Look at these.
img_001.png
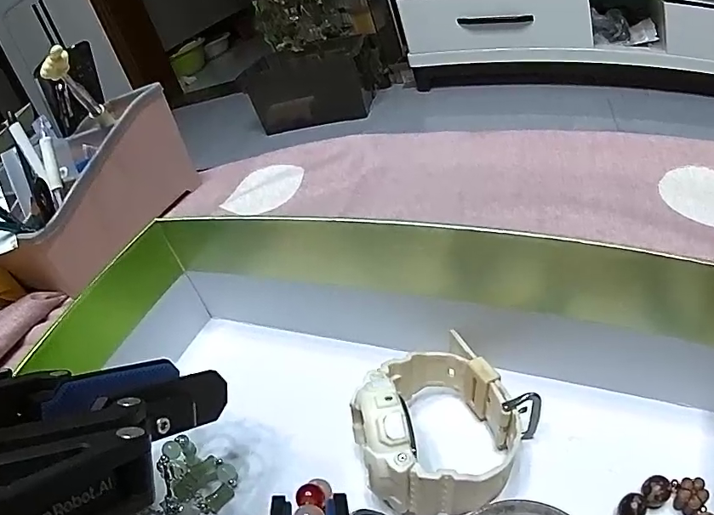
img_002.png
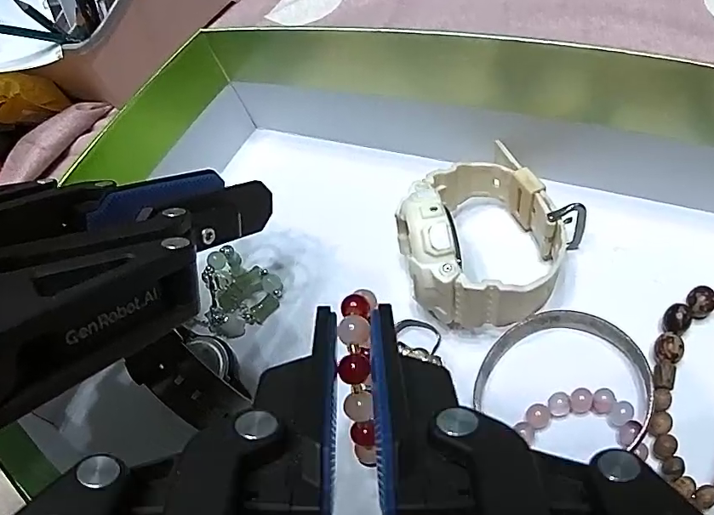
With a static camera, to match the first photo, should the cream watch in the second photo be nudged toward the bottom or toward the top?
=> Toward the bottom
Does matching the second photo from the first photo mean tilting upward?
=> No
